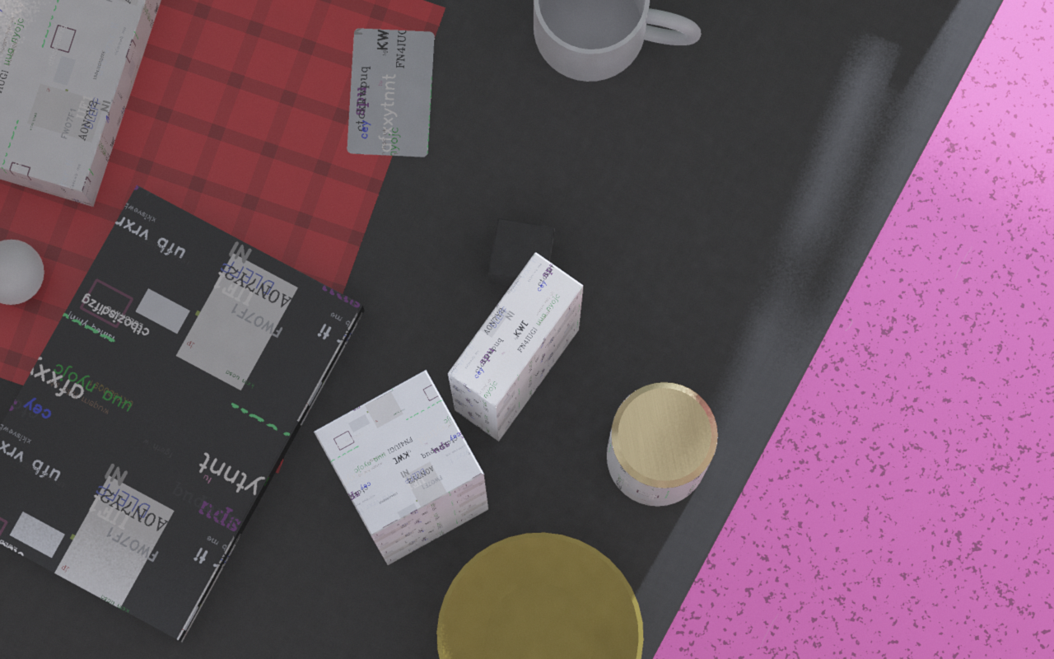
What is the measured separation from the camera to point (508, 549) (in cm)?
200.6

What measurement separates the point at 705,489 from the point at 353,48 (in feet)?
1.242

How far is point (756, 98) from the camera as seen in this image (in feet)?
6.822

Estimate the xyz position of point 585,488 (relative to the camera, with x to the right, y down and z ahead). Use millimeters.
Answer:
(38, 105, 2039)

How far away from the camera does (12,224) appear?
6.777 feet

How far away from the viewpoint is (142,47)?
2.074 meters

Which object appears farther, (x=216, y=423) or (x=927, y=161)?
(x=927, y=161)

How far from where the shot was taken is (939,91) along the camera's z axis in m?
2.080

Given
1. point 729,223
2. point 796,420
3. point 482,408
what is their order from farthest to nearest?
1. point 796,420
2. point 729,223
3. point 482,408

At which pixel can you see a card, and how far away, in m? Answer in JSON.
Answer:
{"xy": [390, 92], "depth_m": 2.079}

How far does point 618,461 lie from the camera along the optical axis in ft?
6.309

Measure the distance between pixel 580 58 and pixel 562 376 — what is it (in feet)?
0.690

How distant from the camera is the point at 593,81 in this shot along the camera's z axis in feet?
6.828

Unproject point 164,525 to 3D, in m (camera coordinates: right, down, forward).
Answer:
(-0.235, 0.127, 2.011)

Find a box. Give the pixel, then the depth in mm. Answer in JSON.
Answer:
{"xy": [516, 347], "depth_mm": 1876}

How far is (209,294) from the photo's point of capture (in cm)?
203.4

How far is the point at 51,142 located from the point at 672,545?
48.4 cm

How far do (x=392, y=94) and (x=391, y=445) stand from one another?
33.9 centimetres

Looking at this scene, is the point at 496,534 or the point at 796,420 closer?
the point at 496,534
